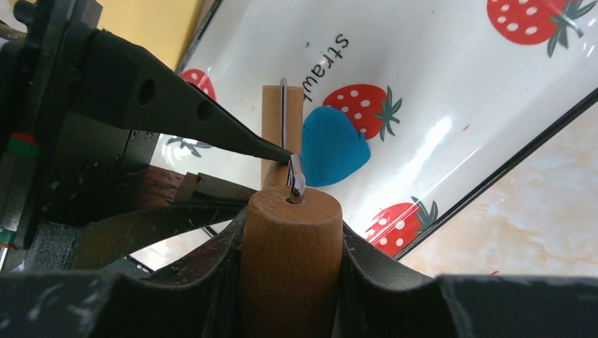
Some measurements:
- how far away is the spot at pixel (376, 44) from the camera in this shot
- 24.1 centimeters
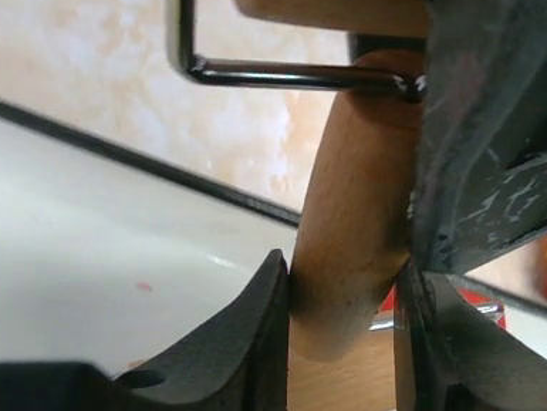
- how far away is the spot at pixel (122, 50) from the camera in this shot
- 26.8 centimeters
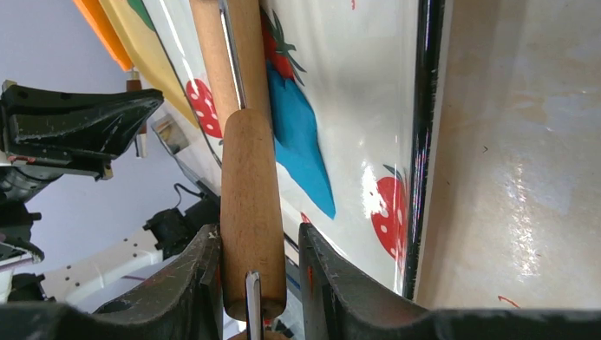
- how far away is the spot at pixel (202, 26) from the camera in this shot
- 16.3 centimeters
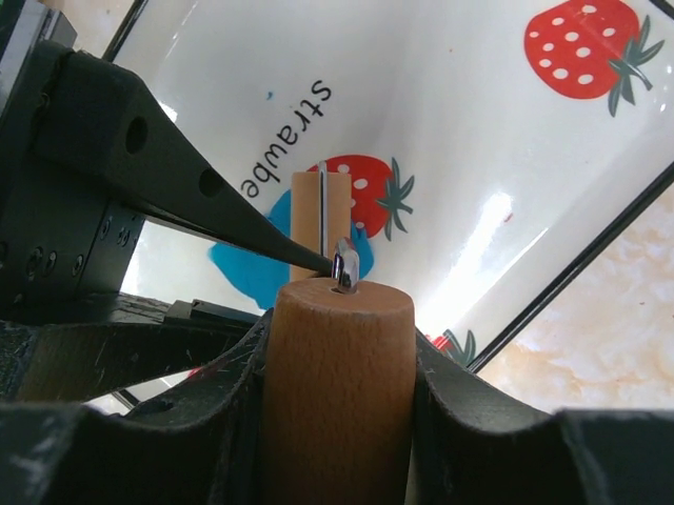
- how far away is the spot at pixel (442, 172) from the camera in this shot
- 24.2 centimeters
